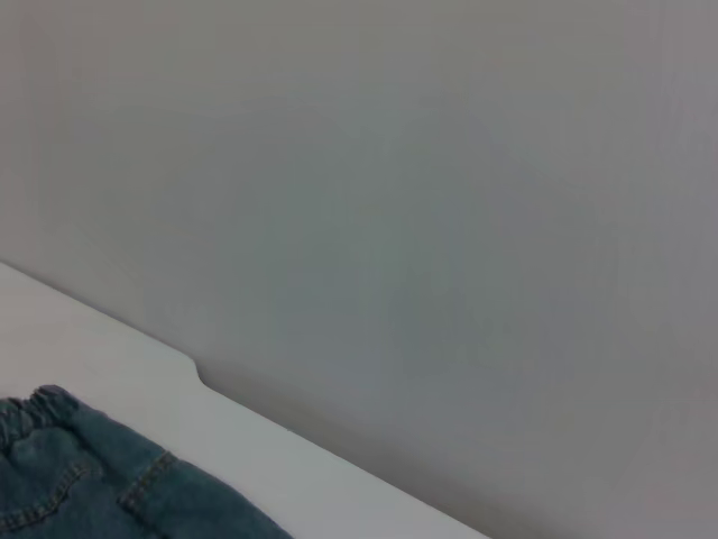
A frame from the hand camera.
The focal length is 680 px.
I need the actual distance from the spot at (515, 142) to the spot at (200, 62), not the on-screen one.
Options: 10.1 inches | 22.3 inches
10.1 inches
Could you figure out which of the spot at (626, 26) and the spot at (352, 481) is farther away?
Options: the spot at (626, 26) | the spot at (352, 481)
the spot at (352, 481)
Estimate the extra distance from the camera to the spot at (200, 62) compared with the spot at (376, 102).
Options: 0.5 inches | 1.0 inches | 3.5 inches | 1.9 inches
3.5 inches
Tell me if the spot at (513, 234) is beyond 30 inches from the camera.
Options: No | Yes
No
Distance from camera: which is greater, the spot at (93, 272) or the spot at (515, 142)?
Options: the spot at (515, 142) | the spot at (93, 272)
the spot at (93, 272)
how far is the spot at (376, 102) from the spot at (352, 481) in real life
Options: 18.3 inches | 9.8 inches | 5.3 inches | 2.8 inches
9.8 inches
